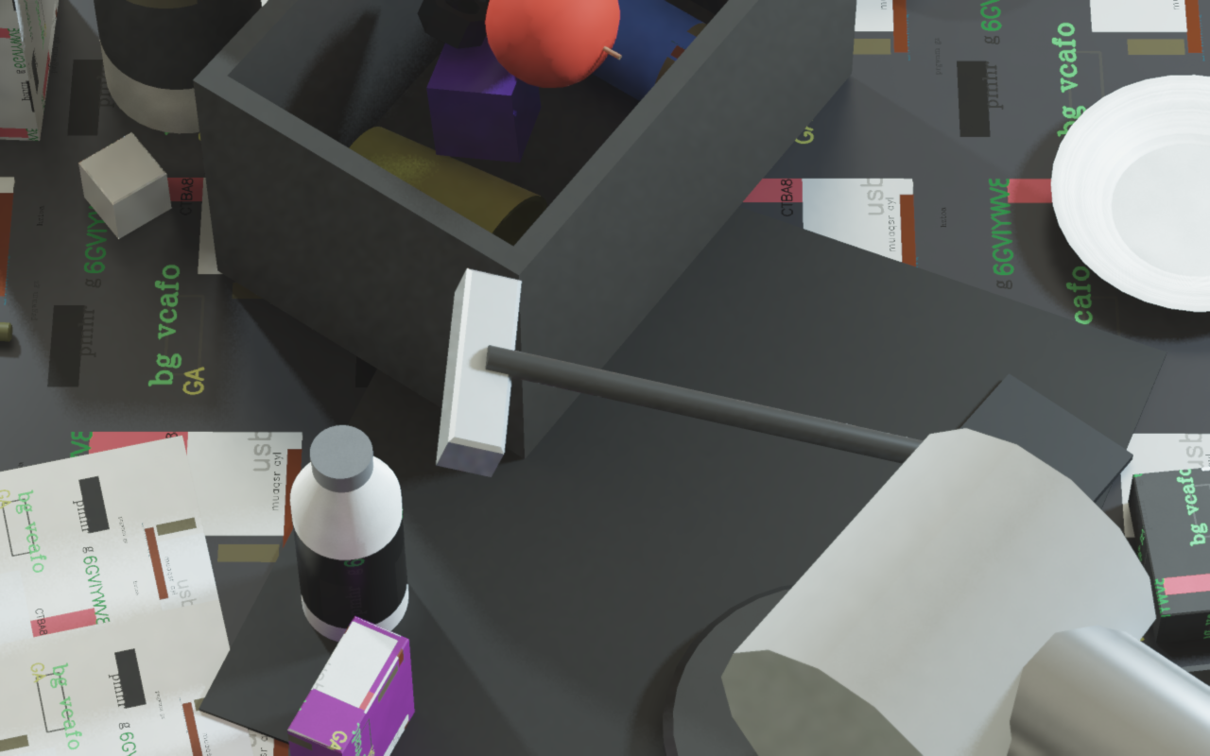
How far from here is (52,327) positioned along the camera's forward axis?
8.054 ft

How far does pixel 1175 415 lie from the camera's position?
2424 millimetres

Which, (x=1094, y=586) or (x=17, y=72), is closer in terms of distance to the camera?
(x=1094, y=586)

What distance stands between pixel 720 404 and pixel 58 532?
46.6 centimetres

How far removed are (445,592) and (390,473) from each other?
0.105m

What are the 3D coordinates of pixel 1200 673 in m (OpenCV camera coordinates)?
(0.289, 0.143, 2.279)

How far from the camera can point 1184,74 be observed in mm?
2541

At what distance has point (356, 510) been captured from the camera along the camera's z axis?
225.9 cm

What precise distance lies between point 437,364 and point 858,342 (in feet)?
0.737

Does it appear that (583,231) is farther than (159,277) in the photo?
No

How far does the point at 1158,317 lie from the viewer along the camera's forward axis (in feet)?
8.061

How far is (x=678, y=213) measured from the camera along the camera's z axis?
7.923 feet

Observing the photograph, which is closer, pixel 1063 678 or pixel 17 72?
pixel 1063 678

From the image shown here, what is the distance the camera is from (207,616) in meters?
2.361

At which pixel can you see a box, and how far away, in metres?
(357, 696), 2.249 metres

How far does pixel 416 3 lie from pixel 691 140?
0.638ft

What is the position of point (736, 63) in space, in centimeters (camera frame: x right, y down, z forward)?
(6.7, -15.9, 237.4)

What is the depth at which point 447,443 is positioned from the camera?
6.644ft
